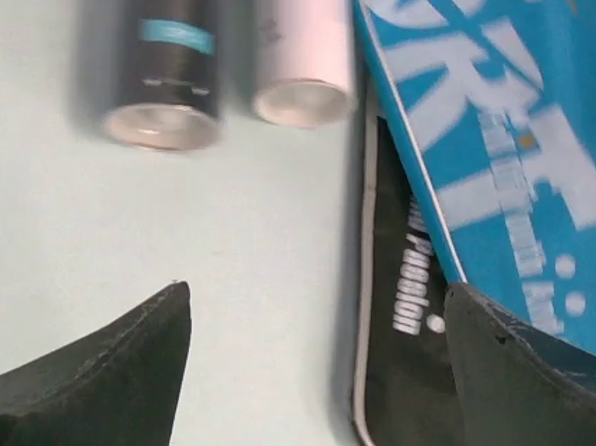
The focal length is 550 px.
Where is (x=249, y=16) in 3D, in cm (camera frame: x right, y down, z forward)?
(-3.5, -15.1, 39.8)

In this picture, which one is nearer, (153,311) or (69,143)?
(153,311)

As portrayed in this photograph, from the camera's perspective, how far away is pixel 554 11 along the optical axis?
394 millimetres

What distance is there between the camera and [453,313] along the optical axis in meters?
0.139

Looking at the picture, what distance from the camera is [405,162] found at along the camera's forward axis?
1.196 ft

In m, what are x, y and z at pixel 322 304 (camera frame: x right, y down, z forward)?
(0.016, 0.054, 0.365)

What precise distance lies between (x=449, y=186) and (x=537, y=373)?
0.282 meters

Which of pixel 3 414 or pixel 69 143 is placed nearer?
pixel 3 414

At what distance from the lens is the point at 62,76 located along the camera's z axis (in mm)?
336

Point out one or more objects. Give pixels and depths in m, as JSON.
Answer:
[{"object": "blue bag", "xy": [516, 130], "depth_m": 0.362}]

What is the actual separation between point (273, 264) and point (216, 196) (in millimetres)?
58

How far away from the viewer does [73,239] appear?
31.5cm

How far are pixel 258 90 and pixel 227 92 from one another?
0.128 feet

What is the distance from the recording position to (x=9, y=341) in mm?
290

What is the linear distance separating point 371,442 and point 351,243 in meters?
0.134

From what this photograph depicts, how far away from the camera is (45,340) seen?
0.296 meters

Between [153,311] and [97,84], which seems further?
[97,84]

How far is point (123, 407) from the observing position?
99 mm
